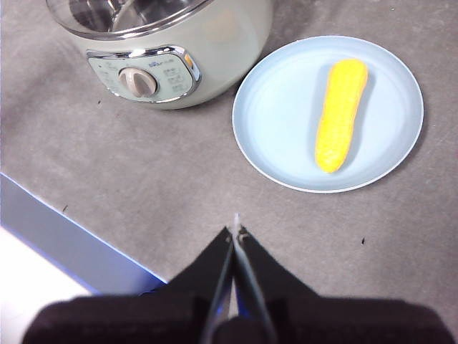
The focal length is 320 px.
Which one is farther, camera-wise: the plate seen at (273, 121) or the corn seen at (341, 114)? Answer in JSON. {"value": "plate"}
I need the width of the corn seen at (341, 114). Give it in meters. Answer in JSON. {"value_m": 0.034}
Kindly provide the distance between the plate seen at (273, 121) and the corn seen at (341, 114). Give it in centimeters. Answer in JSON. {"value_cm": 8.2}
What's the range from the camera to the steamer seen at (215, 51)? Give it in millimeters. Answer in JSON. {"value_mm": 342}
